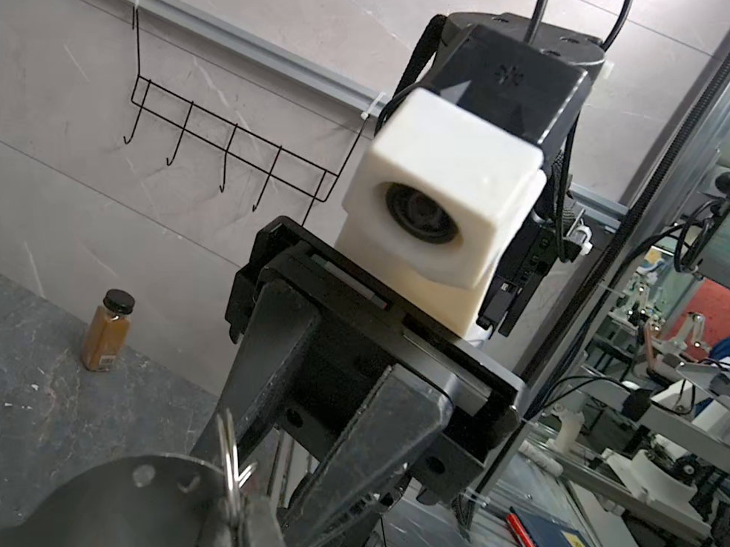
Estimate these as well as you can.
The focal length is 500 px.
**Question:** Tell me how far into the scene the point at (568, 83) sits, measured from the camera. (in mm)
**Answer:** 117 millimeters

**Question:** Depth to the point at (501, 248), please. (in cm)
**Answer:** 11.8 centimeters

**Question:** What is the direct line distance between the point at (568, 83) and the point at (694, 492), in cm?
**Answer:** 141.0 centimeters

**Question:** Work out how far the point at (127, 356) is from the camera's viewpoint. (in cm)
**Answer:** 71.1 centimeters

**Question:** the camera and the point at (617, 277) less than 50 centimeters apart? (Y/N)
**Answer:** N

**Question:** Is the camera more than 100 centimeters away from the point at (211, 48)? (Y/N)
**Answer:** N

